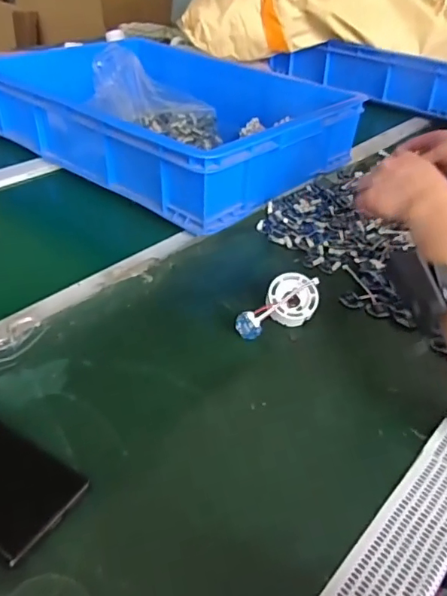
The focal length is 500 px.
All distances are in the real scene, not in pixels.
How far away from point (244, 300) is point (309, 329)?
81 mm

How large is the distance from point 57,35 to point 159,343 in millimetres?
2239

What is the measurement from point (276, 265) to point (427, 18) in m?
0.889

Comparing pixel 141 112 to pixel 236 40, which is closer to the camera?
pixel 141 112

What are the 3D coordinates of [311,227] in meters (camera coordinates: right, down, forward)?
(0.123, -0.098, 0.697)

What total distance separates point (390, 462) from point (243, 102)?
0.823 m

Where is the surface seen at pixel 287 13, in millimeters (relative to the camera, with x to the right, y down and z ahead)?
(147, -656, 1133)

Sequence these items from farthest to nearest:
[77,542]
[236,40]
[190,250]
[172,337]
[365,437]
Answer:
[236,40] > [190,250] > [172,337] > [365,437] > [77,542]

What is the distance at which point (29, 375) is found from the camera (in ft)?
1.544

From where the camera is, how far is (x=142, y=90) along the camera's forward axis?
89.9cm

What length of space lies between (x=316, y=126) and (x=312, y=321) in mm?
333

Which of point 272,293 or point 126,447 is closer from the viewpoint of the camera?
point 126,447

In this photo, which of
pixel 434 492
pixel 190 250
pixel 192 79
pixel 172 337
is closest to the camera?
pixel 434 492

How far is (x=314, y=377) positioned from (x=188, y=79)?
825mm

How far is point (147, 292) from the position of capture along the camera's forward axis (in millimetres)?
575

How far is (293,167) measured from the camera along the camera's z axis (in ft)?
2.570

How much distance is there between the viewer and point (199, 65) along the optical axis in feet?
3.506

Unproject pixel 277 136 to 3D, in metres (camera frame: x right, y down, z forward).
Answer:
(0.074, -0.223, 0.685)

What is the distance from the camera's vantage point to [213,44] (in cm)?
119.5

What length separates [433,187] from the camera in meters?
0.492

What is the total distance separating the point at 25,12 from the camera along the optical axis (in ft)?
7.273

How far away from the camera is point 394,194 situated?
528 mm

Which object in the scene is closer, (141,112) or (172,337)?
(172,337)
